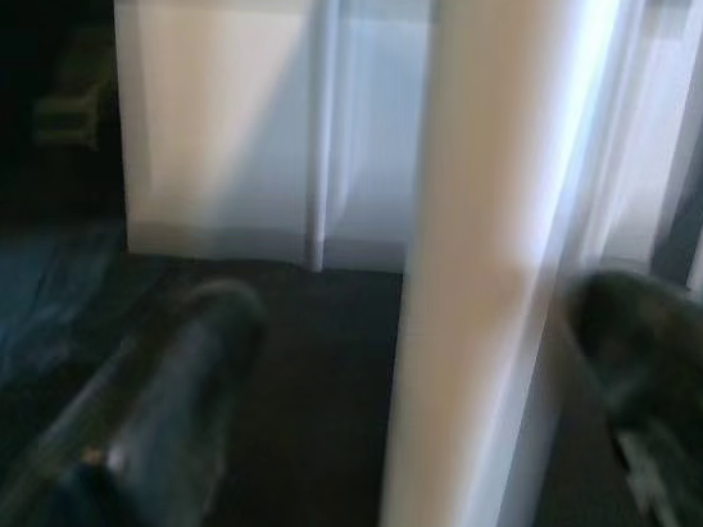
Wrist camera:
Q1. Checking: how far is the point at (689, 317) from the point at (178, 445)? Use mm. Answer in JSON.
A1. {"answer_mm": 70}

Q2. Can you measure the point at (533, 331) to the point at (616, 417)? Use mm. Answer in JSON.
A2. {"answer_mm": 19}

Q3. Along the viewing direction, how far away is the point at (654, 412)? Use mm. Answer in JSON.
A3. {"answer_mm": 72}

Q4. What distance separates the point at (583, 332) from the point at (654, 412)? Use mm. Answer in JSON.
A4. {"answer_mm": 22}

